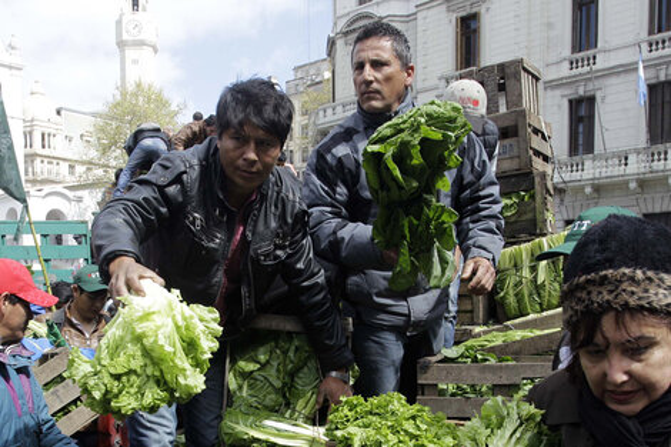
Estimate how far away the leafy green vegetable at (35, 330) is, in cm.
575.8
